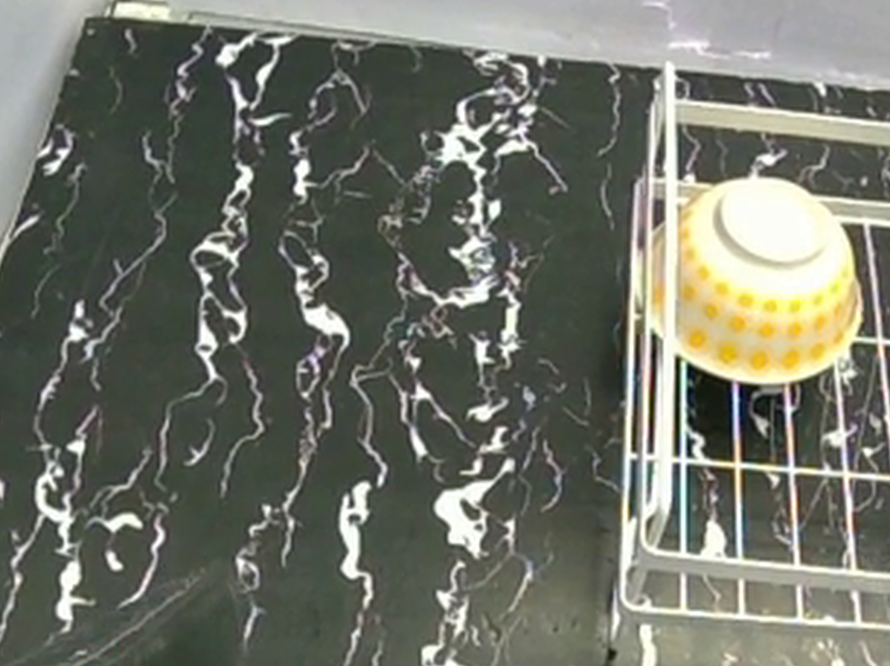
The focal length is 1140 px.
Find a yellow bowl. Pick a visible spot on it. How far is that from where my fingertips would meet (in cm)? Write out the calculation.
Where the fingertips would meet: at (572, 592), depth ≈ 14.9 cm
Yellow bowl: at (766, 257), depth ≈ 54.4 cm
Forward = object depth − fingertip depth = 54.4 − 14.9 = 39.5 cm
Right of the fingertips ≈ 8.7 cm
Down from the fingertips ≈ -11.0 cm
Total distance = √(forward² + right² + down²) = √(39.5² + 8.7² + (-11.0)²) = 41.9 cm
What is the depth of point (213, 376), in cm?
58.9
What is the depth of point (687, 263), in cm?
55.7
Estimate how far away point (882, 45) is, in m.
0.76
